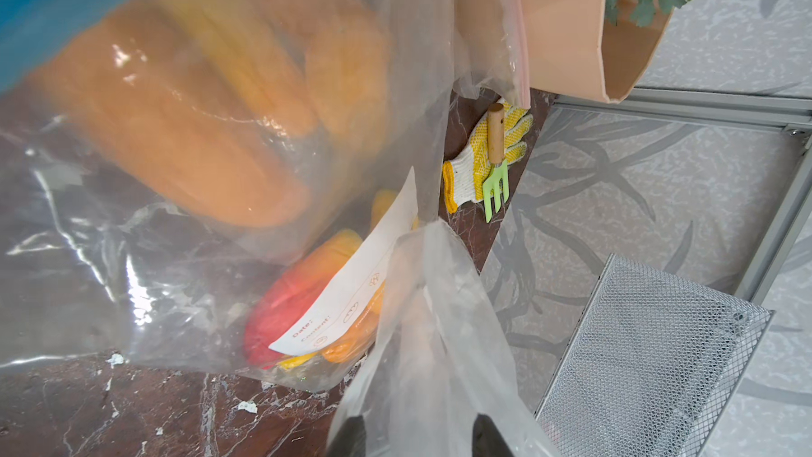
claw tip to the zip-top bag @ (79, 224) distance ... 23 cm.
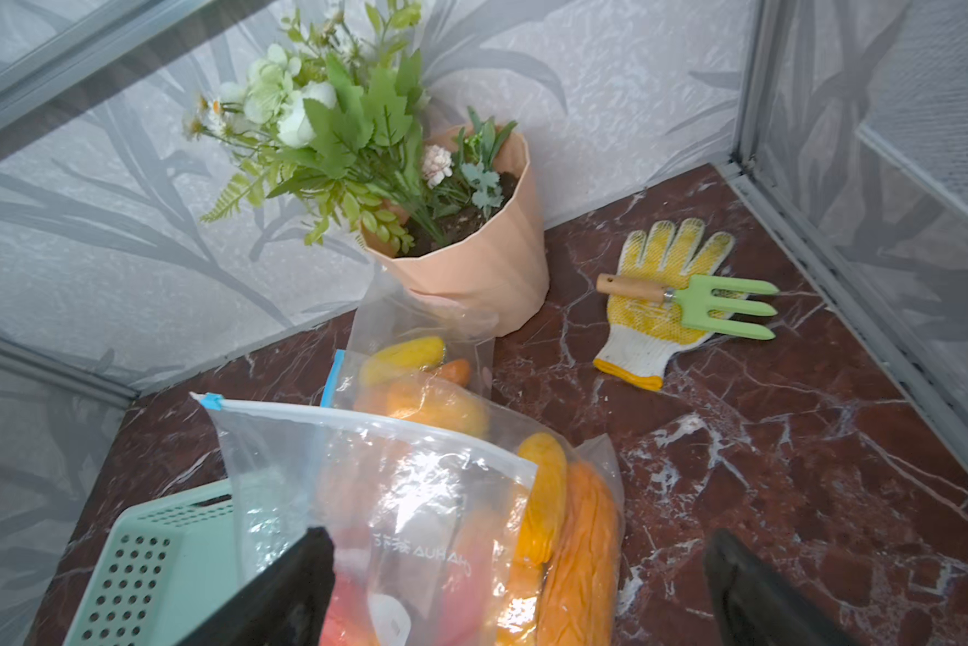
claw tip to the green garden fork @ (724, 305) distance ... 40 cm.
